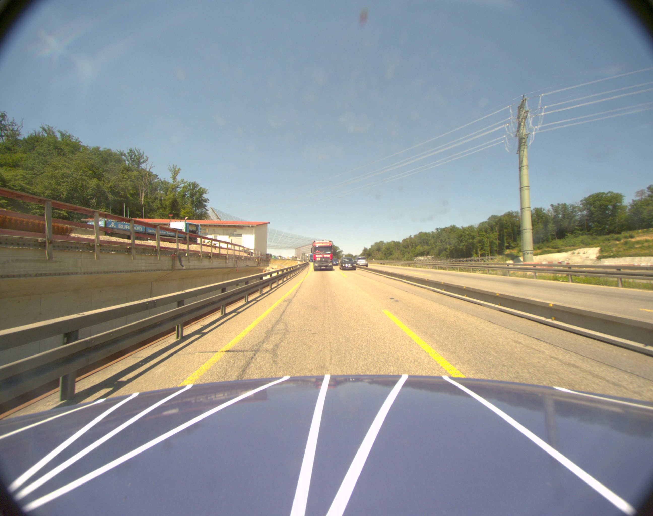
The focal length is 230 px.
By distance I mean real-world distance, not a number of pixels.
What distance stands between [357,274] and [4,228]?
20534 mm

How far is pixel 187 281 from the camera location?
1681 centimetres

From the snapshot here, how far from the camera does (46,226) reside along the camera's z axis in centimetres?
817

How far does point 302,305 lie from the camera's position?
335 inches

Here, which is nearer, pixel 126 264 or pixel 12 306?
pixel 12 306

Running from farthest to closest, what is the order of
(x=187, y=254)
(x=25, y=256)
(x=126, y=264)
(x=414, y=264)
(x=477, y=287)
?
1. (x=414, y=264)
2. (x=187, y=254)
3. (x=477, y=287)
4. (x=126, y=264)
5. (x=25, y=256)

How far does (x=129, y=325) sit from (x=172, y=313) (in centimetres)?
120

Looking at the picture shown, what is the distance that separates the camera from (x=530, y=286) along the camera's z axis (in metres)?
11.5

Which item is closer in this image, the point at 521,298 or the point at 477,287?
the point at 521,298

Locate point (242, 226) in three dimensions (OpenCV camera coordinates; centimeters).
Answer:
(-1237, -500, 3332)

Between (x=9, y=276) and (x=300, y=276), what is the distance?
17.1m

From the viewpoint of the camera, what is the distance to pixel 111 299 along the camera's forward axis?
34.8ft

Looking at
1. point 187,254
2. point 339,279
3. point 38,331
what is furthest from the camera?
point 339,279

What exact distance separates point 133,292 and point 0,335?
16.3ft

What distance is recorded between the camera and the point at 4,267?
6.18 meters

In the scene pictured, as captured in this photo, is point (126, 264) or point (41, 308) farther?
point (126, 264)

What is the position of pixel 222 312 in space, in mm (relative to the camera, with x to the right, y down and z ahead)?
(-3027, 1488, 6605)

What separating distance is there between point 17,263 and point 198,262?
31.6 ft

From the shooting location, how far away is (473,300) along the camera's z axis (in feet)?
24.1

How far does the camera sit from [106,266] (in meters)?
9.13

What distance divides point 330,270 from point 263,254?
14.9 metres

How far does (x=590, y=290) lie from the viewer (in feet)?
32.1

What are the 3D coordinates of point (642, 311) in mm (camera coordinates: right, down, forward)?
(8637, 1388, 6287)
